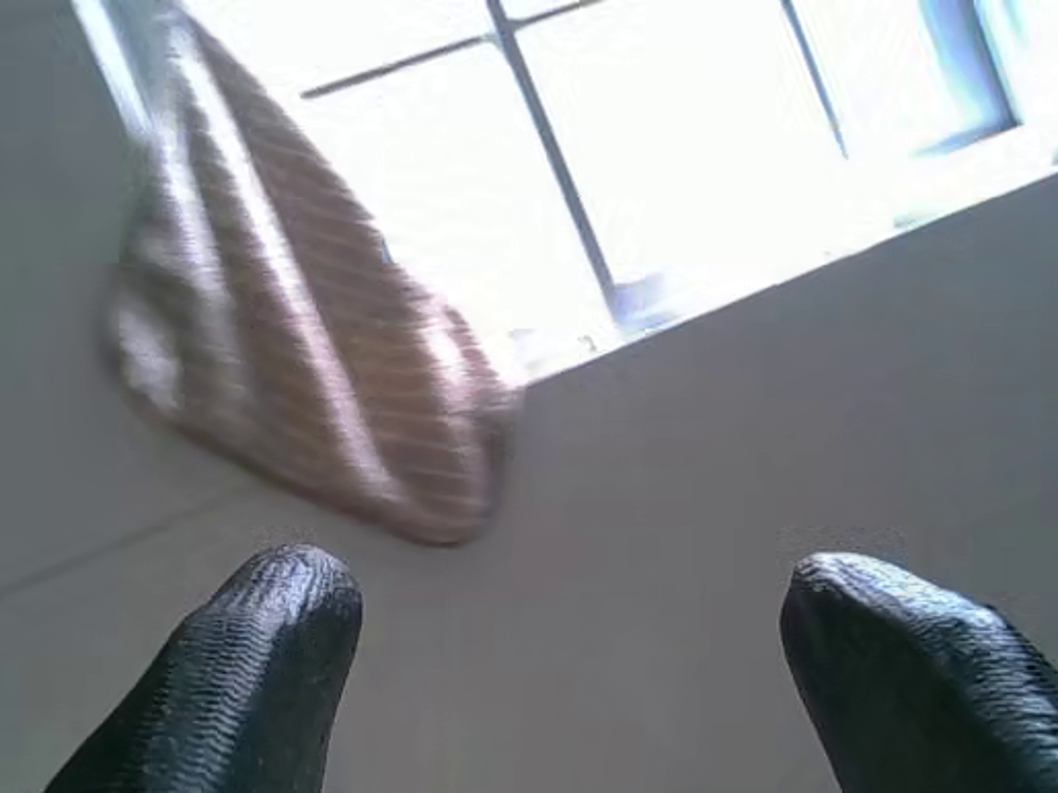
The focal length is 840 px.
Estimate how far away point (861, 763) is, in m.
0.084
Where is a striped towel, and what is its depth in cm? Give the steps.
Position in the image: (298, 350)
Edges: (137, 398), (361, 204)
Size in pixels = sqrt((361 - 137)**2 + (398 - 204)**2) = 296 px
Actual size ~ 17.1 cm
Depth = focal length * actual size / size in pixels = 840 * 17.1 / 296 = 48.5 cm
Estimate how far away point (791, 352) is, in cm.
51.5
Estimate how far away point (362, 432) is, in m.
0.487
